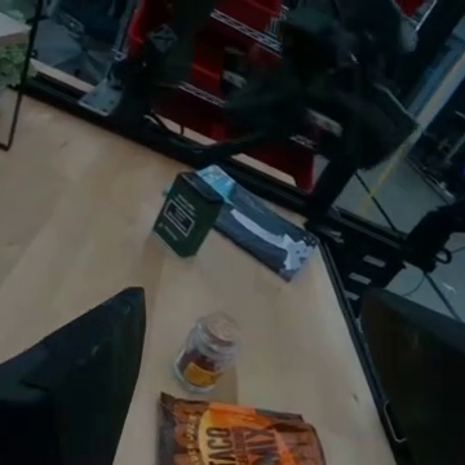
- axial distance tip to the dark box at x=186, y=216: 35.2 centimetres
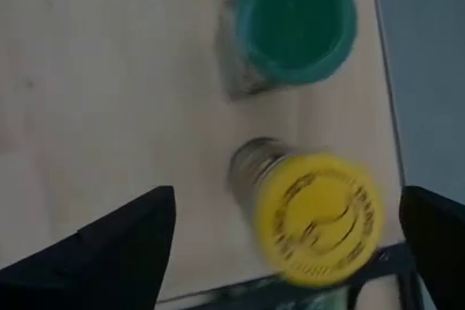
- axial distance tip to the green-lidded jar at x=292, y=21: 4.2 centimetres
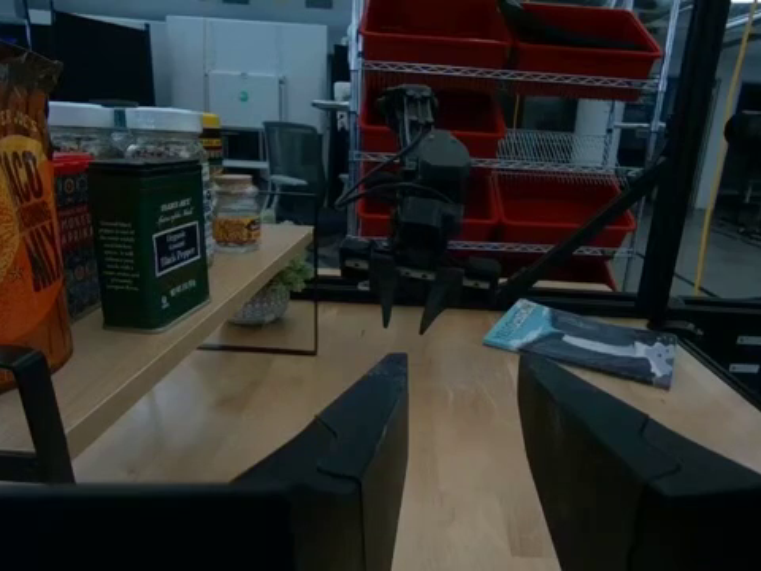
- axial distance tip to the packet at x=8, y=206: 8.4 centimetres
